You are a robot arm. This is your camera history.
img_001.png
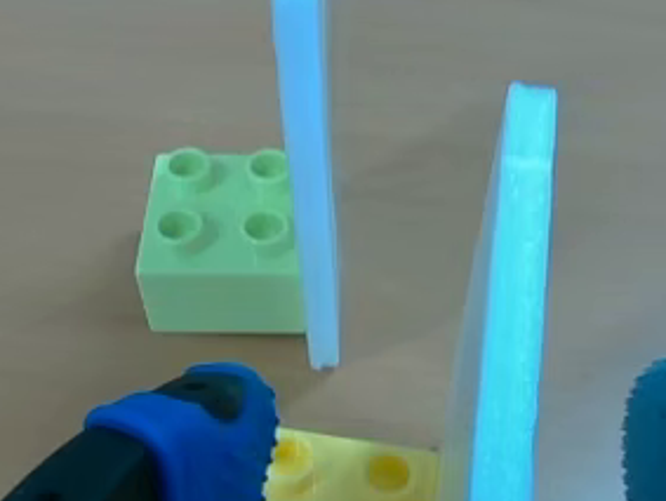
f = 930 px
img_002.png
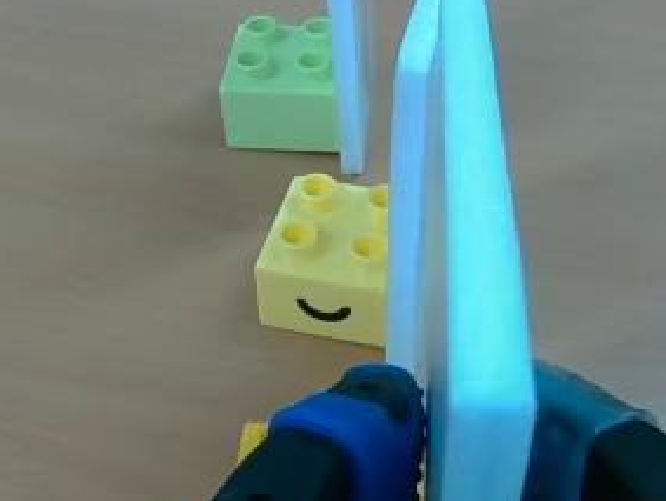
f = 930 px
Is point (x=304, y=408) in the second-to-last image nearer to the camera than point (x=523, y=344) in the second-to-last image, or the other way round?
point (x=523, y=344) in the second-to-last image
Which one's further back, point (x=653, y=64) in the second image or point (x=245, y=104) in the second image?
point (x=653, y=64) in the second image
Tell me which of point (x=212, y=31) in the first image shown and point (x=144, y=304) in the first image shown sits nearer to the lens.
point (x=144, y=304) in the first image shown
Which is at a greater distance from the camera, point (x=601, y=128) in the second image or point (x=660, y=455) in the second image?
point (x=601, y=128) in the second image
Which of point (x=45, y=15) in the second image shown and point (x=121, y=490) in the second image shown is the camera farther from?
point (x=45, y=15) in the second image shown
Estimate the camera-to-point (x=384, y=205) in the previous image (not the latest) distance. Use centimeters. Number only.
21.1
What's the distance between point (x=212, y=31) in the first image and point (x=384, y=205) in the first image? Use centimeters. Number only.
7.3
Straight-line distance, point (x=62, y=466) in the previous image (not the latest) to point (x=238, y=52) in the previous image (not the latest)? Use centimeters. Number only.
16.5
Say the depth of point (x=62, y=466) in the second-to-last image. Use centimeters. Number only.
9.5
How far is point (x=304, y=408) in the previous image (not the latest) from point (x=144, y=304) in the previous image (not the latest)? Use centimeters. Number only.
3.6
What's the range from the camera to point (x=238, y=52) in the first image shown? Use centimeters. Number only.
24.4
